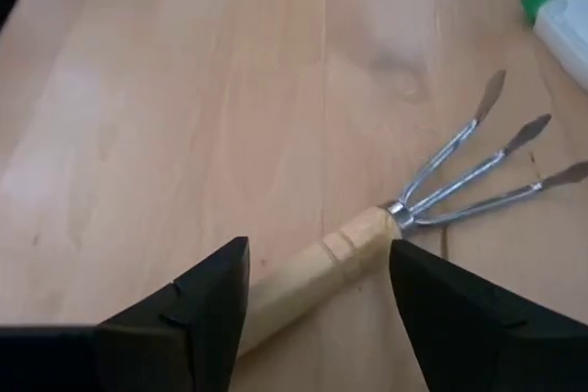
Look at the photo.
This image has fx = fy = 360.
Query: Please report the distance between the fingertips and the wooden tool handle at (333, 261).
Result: 5 mm
